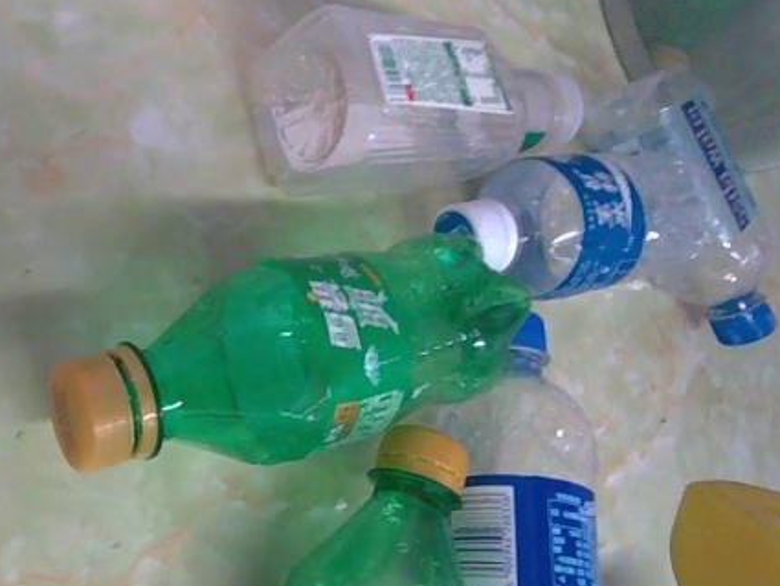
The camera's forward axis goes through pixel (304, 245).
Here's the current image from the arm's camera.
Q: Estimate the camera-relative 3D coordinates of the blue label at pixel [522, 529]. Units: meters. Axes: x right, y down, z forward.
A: 0.072, 0.095, 0.239
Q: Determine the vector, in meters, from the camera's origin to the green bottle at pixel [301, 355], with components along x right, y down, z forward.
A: -0.001, 0.031, 0.201
